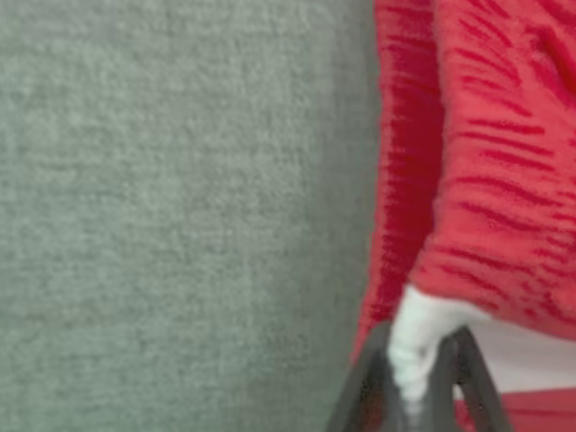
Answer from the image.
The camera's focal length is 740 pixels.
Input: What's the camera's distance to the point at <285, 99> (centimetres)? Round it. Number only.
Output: 12
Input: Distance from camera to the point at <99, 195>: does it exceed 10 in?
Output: nope
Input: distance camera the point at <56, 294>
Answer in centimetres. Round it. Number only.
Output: 11
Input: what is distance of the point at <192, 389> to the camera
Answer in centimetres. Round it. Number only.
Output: 11
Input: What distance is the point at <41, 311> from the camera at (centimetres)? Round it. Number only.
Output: 11
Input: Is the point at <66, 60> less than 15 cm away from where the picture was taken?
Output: yep
